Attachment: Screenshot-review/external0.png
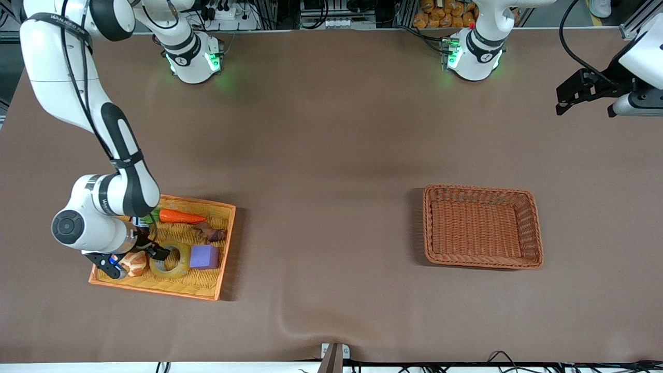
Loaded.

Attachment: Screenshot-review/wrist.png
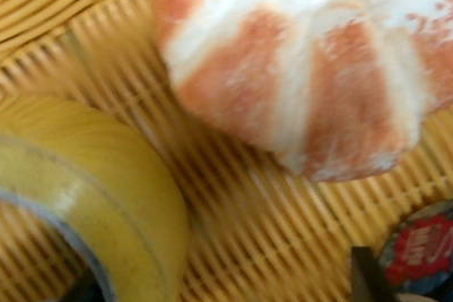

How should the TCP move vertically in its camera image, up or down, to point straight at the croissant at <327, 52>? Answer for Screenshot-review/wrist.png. Up.
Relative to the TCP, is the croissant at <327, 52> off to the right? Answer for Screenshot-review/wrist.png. Yes.
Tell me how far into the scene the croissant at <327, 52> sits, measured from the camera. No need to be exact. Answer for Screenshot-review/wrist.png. About 0.12 m.
